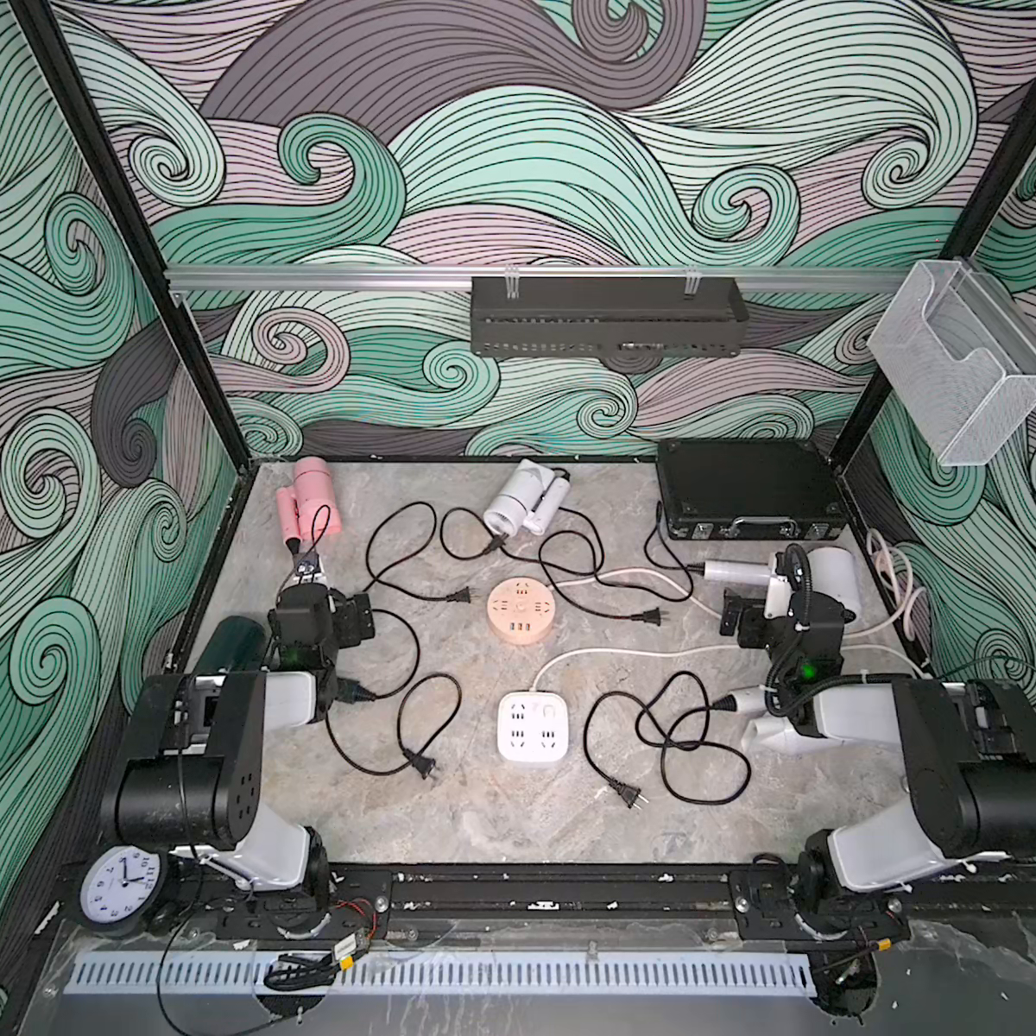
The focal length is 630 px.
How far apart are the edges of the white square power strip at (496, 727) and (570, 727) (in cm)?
10.1
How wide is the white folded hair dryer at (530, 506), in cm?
12.2
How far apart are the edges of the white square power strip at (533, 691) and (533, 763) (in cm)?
9.6
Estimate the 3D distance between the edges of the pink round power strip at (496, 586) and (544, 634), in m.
0.107
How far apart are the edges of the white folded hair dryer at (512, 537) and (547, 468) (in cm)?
15.7
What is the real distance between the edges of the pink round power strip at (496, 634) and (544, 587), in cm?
10.9
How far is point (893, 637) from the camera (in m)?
0.985
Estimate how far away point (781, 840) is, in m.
0.798
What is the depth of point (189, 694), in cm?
52.2
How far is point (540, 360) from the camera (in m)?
1.104
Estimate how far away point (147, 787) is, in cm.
45.2
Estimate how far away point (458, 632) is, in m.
0.991
